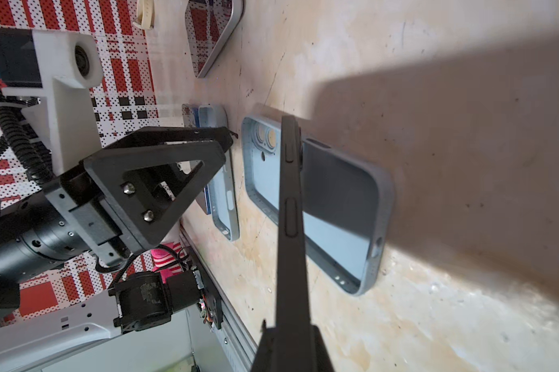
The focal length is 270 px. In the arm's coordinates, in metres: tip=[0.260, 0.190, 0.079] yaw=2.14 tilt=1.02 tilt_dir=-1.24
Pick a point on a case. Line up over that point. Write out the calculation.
Case: at (339, 218)
Going straight down, the gripper lands at: (409, 284)
Error right in the image ≈ -0.043 m
Error up in the image ≈ 0.020 m
Image right, in the arm's axes = (cos(yaw), sin(yaw)) = (cos(2.14), sin(2.14)) = (-0.539, 0.842)
Image up, in the arm's axes = (-sin(yaw), cos(yaw)) = (-0.842, -0.539)
Move = error right · image right + error up · image up = -0.043 · (-0.539, 0.842) + 0.020 · (-0.842, -0.539) = (0.006, -0.047) m
New position = tip + move = (0.260, 0.190) + (0.006, -0.047) = (0.266, 0.143) m
Length of the move = √(0.006² + (-0.047)²) = 0.047 m
Lined up already (within 0.02 m)? 0.047 ≥ 0.02, so no
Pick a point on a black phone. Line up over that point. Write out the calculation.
Black phone: at (290, 210)
Going straight down, the gripper lands at: (409, 284)
Error right in the image ≈ -0.006 m
Error up in the image ≈ 0.046 m
Image right, in the arm's axes = (cos(yaw), sin(yaw)) = (cos(2.14), sin(2.14)) = (-0.539, 0.842)
Image up, in the arm's axes = (-sin(yaw), cos(yaw)) = (-0.842, -0.539)
Move = error right · image right + error up · image up = -0.006 · (-0.539, 0.842) + 0.046 · (-0.842, -0.539) = (-0.035, -0.030) m
New position = tip + move = (0.260, 0.190) + (-0.035, -0.030) = (0.225, 0.160) m
Length of the move = √((-0.035)² + (-0.030)²) = 0.046 m
Lined up already (within 0.02 m)? 0.046 ≥ 0.02, so no
